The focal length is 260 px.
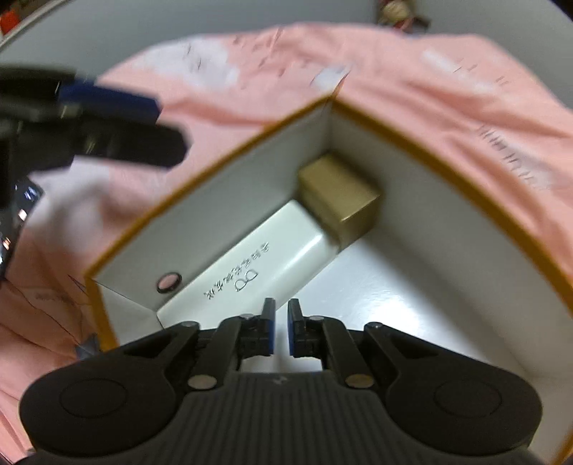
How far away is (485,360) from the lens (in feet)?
0.56

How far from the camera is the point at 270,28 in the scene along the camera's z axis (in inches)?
42.66

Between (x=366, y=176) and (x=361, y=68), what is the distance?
0.917ft

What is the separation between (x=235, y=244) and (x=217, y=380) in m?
0.19

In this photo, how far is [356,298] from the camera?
220mm

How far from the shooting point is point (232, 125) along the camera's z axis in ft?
0.82

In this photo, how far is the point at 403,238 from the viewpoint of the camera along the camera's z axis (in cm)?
22.2

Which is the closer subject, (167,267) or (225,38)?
(167,267)

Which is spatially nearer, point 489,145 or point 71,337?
point 71,337

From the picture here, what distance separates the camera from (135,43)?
78.9cm

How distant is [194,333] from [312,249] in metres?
0.15

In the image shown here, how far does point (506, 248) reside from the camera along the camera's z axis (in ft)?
0.41

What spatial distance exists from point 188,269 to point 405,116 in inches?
11.98

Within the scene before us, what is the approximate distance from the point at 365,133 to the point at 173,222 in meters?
0.15

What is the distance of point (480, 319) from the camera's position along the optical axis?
182 millimetres

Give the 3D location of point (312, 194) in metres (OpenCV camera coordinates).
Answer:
(0.025, -0.039, 0.215)

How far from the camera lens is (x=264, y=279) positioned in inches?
8.53

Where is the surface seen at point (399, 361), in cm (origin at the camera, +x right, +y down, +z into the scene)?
(3.1, 3.2, 6.1)

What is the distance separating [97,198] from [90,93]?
0.12m

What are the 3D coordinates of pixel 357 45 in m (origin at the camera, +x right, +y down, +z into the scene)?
(0.136, -0.352, 0.373)

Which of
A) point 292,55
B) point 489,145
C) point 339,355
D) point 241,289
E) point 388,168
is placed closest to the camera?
point 339,355

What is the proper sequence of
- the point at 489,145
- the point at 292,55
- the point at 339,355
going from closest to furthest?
1. the point at 339,355
2. the point at 489,145
3. the point at 292,55

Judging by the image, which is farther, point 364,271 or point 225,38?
point 225,38
